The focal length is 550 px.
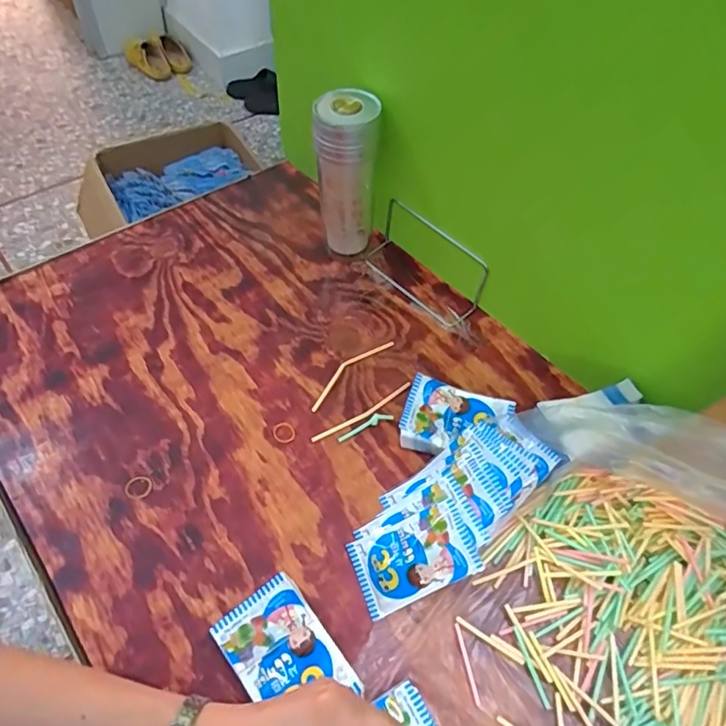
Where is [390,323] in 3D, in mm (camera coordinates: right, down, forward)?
(32, -45, 637)

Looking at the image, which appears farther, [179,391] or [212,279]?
[212,279]

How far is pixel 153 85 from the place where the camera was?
6.039 feet

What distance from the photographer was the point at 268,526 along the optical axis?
0.50 m

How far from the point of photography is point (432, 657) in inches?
17.43

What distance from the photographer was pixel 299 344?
0.62 m

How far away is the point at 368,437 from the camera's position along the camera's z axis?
0.56 m

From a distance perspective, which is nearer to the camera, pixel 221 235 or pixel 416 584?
pixel 416 584

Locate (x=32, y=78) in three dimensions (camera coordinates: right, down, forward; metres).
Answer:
(-1.081, -0.930, 1.803)

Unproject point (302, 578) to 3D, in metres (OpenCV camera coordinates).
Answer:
(-0.053, 0.187, 0.479)

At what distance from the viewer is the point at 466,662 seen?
451 millimetres

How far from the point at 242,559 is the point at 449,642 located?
0.621 feet

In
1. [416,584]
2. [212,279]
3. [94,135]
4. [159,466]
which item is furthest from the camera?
[94,135]

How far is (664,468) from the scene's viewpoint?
0.41m

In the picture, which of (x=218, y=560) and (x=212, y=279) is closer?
(x=218, y=560)

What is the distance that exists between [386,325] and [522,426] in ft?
0.66

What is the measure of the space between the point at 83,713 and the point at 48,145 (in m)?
1.87

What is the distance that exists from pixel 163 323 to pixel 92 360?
83 millimetres

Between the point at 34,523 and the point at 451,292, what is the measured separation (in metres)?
0.50

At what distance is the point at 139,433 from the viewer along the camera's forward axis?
1.788ft

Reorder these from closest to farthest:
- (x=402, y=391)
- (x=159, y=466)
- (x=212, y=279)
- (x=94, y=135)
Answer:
(x=159, y=466)
(x=402, y=391)
(x=212, y=279)
(x=94, y=135)

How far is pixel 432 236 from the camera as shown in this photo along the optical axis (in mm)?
675

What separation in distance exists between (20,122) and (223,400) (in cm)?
174.4
